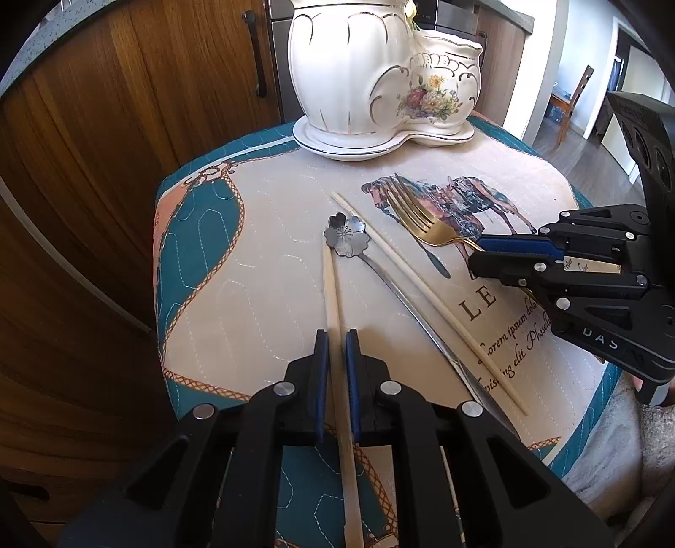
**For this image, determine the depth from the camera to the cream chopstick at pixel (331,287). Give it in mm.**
144 millimetres

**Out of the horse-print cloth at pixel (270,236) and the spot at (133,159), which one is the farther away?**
the spot at (133,159)

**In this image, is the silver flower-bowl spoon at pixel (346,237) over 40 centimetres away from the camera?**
nope

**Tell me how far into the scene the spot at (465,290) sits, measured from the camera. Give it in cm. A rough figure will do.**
14 centimetres

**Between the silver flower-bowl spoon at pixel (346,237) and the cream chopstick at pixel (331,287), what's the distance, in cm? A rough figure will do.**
3 centimetres

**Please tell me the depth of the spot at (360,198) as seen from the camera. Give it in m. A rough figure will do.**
0.18 metres

